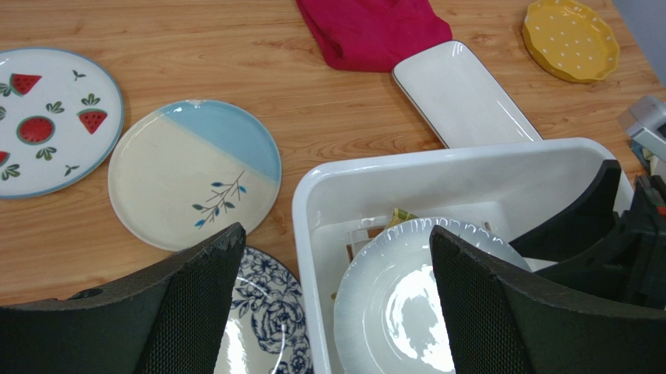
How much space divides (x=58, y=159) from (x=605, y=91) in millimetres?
882

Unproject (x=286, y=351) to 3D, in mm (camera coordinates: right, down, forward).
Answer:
(-58, 182, 378)

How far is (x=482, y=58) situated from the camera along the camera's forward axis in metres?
0.60

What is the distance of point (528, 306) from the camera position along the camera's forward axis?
7.2cm

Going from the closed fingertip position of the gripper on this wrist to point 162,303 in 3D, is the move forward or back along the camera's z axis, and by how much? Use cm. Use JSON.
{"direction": "back", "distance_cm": 6.8}

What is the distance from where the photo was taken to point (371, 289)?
34.5cm

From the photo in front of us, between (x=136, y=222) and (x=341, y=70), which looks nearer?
(x=136, y=222)

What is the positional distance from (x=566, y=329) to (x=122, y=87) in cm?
55.0

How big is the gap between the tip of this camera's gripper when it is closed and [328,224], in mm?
272

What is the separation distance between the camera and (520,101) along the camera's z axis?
58.0cm

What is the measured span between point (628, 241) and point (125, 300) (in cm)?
26.6

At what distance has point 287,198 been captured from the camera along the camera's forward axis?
45.0cm

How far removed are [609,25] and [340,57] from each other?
1.980ft

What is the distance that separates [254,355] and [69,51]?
1.515 ft

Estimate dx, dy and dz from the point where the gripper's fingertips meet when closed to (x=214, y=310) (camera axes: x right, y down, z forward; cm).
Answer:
(-4.1, 2.2, -3.5)

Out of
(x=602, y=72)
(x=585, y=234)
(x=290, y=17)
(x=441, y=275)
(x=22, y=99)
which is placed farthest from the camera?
(x=602, y=72)

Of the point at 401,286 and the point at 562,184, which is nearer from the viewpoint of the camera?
the point at 401,286

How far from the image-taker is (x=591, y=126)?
59.0 centimetres

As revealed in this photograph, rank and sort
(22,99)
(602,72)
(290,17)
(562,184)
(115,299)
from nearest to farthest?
(115,299), (562,184), (22,99), (290,17), (602,72)

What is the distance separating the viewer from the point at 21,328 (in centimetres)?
4.6

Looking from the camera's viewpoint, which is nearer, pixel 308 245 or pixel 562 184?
pixel 308 245

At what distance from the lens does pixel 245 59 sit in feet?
1.67

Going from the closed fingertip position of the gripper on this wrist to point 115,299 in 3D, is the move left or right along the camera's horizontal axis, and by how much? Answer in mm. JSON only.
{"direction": "left", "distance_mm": 45}

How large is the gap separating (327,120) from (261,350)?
31.7 cm

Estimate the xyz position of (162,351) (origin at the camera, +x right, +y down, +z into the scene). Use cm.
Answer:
(-4.3, 3.9, 8.1)

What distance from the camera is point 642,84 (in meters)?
0.65

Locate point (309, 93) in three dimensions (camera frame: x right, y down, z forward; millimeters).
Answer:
(-43, -147, 509)
